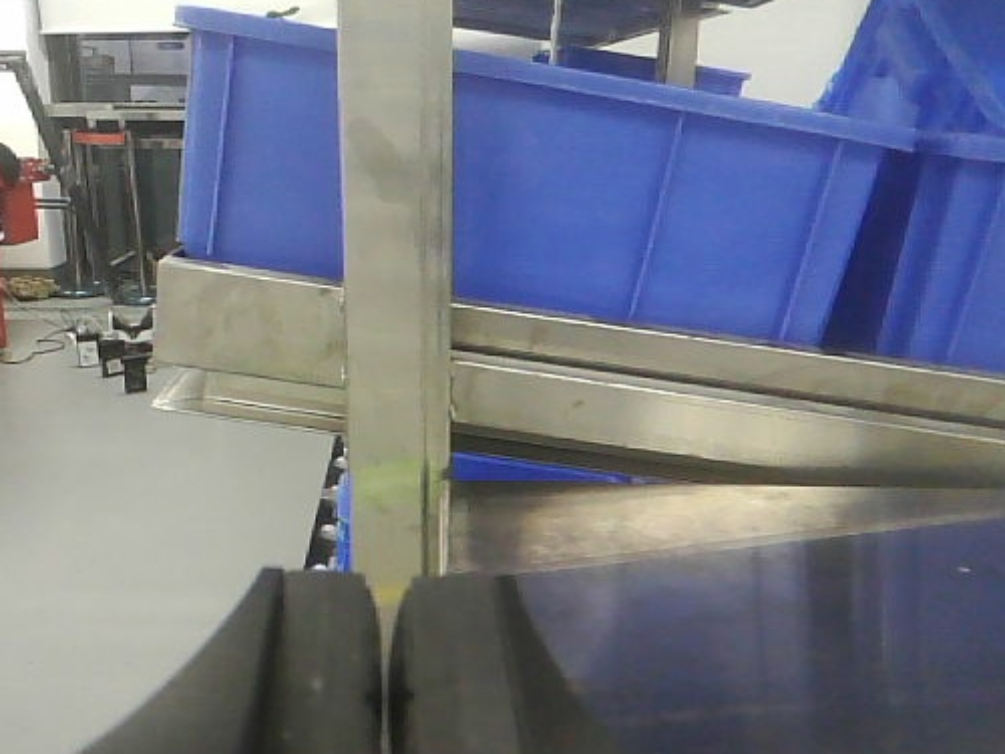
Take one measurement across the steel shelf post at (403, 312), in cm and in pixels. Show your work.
True span: about 6.6 cm
Opposite edges: (344, 312), (451, 312)
Span in the image = 451 - 344 = 107 px
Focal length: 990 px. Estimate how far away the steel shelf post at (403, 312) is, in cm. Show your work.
Depth = focal length * true span / span in the image = 990 * 6.6 / 107 = 61.1 cm
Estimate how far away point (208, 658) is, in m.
0.098
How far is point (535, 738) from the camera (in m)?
0.083
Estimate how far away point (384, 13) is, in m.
0.540
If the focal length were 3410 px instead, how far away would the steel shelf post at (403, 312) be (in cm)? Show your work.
Depth = focal length * true span / span in the image = 3410 * 6.6 / 107 = 210.3 cm
